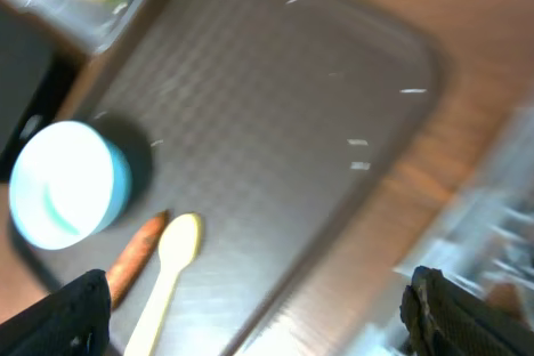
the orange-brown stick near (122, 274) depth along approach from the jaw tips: 7.9in
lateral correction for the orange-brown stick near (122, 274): left
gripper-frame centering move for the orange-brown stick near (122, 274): left by 4.9in, then down by 6.6in
